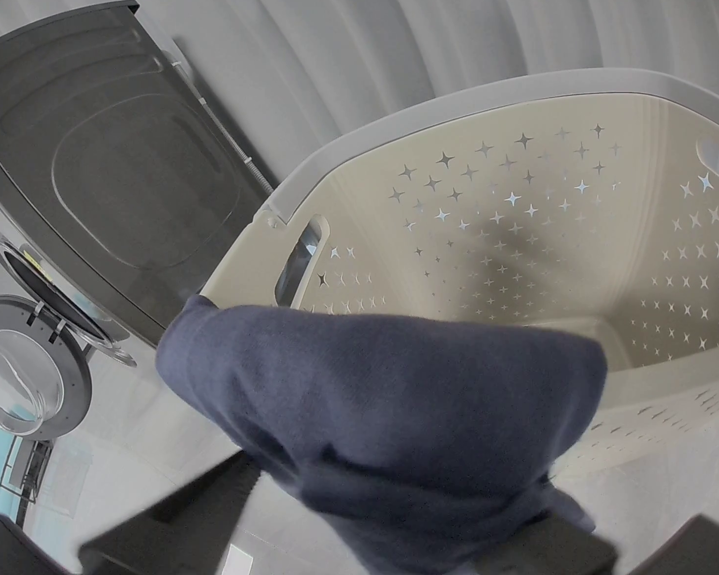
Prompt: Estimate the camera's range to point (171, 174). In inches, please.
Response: about 12.4 in

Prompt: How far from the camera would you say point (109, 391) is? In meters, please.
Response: about 1.014 m

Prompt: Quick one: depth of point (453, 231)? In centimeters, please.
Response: about 29.6 cm

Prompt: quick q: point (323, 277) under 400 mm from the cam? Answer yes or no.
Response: yes

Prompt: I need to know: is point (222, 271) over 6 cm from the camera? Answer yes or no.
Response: yes

